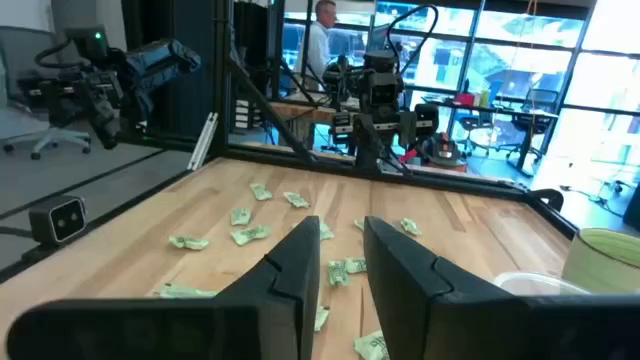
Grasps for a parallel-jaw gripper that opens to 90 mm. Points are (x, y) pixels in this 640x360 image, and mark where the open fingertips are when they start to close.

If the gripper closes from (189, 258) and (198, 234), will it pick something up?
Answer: Yes

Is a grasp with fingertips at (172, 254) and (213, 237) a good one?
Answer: No

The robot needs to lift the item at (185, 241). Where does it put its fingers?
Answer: [[185, 255], [192, 236]]

